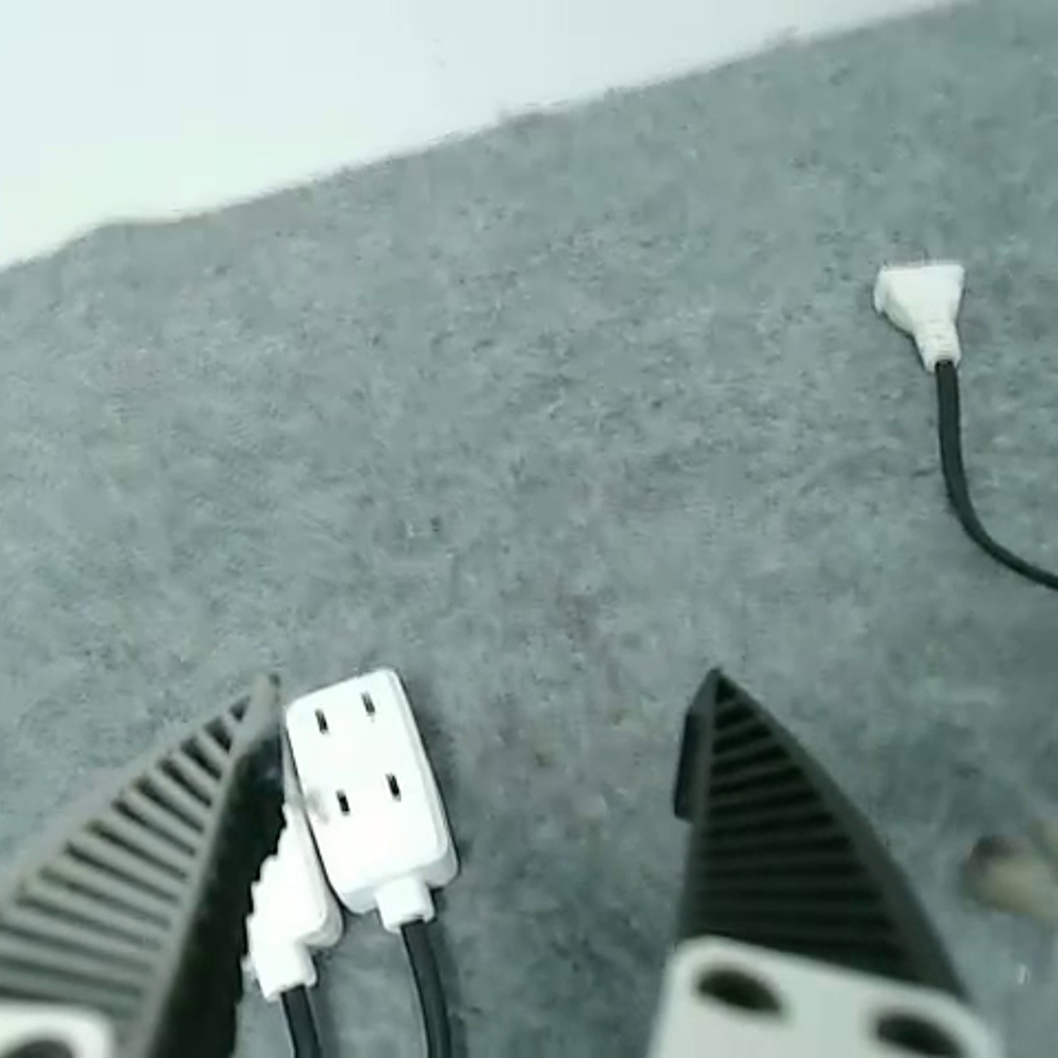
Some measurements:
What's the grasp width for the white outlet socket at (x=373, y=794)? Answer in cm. 2.9 cm
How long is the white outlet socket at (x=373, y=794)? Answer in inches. 2.2 in
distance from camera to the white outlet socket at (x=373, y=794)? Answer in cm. 22.2 cm
